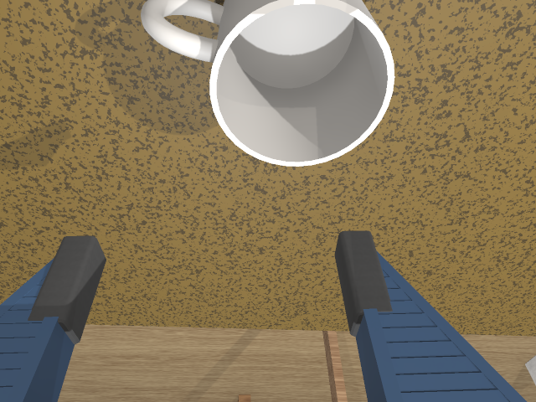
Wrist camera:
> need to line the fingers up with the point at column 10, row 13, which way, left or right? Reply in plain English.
From the hand's current position, the point at column 10, row 13 is to the left.
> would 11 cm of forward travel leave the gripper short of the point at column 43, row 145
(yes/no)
yes
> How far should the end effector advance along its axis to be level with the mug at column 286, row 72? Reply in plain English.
Counting only the direction the gripper points, the mug at column 286, row 72 is ahead of the jaw tips by 16.8 cm.
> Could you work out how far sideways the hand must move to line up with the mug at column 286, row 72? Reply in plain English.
Measured sideways from the fingers, the position of the mug at column 286, row 72 is 3.1 cm right.
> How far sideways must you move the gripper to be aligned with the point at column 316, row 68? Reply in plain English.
Measured left/right from the fingertips, the point at column 316, row 68 sits 5.1 cm right.
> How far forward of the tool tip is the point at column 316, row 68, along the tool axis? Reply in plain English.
Depth-wise, along the approach, the point at column 316, row 68 lies in front of the fingers by 16.8 cm.
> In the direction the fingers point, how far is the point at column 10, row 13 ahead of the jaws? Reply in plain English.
The remaining forward travel before the fingers are even with the point at column 10, row 13 is 17.4 cm.
